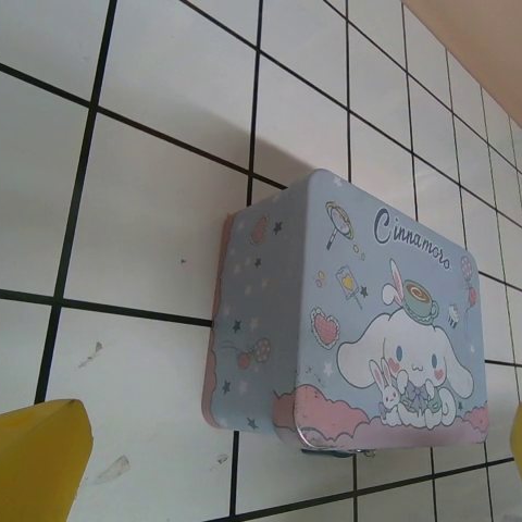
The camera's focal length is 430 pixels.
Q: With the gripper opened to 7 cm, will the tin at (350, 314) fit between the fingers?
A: no
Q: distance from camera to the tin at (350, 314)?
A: I'd estimate 8.0 in.
